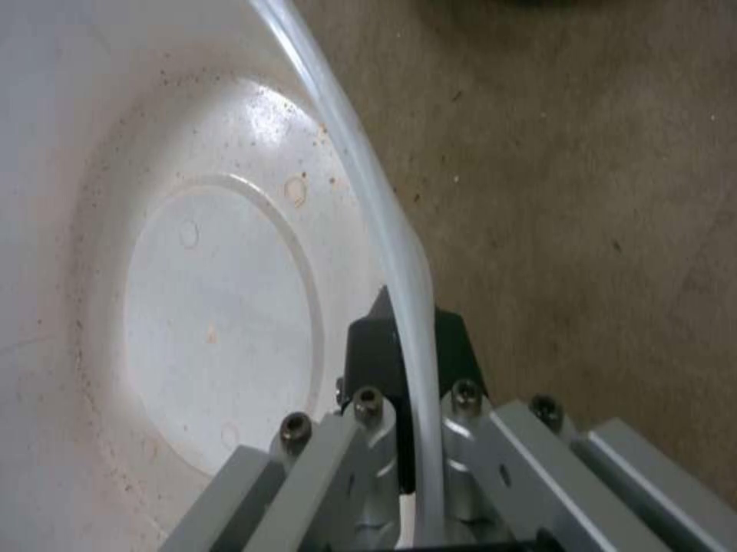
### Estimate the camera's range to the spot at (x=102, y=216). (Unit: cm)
Depth: 18.8cm.

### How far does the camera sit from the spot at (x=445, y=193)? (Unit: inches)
29.3in or so.

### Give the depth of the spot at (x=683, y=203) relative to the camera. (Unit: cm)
About 58.9cm from the camera.

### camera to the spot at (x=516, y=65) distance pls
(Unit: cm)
It's 67.7cm away.

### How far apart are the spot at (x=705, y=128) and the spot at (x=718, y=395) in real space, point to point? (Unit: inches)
They're about 12.3in apart.

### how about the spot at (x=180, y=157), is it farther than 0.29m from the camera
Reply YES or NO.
NO

